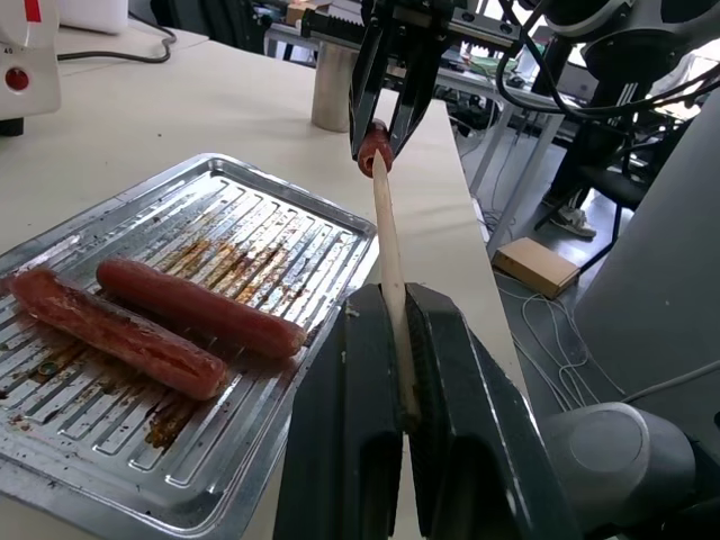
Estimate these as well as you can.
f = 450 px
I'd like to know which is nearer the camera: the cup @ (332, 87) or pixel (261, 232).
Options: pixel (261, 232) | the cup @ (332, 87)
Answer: pixel (261, 232)
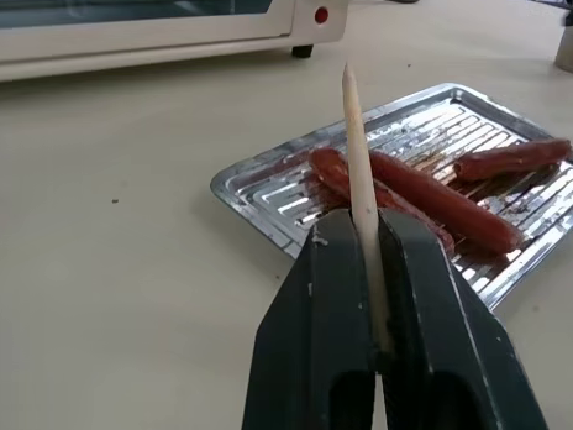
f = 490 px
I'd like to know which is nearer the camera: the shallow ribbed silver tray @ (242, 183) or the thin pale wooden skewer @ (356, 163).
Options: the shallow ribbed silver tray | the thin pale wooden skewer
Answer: the thin pale wooden skewer
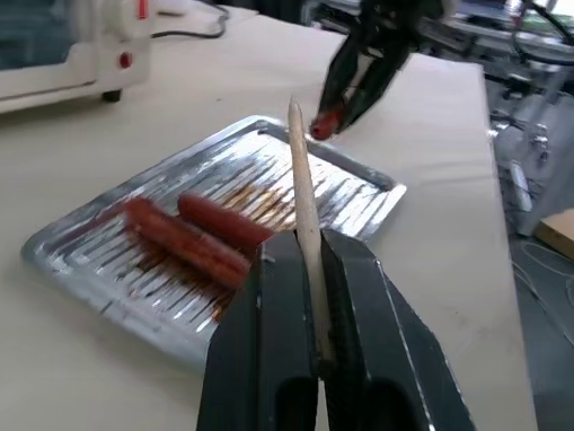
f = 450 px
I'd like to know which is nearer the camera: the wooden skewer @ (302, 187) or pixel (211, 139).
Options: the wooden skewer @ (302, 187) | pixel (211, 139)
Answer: the wooden skewer @ (302, 187)
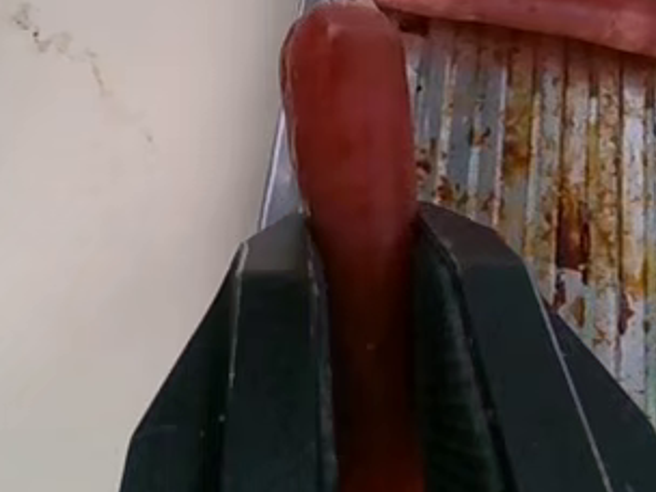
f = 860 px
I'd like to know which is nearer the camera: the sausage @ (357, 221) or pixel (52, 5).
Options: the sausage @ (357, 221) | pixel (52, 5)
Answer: the sausage @ (357, 221)
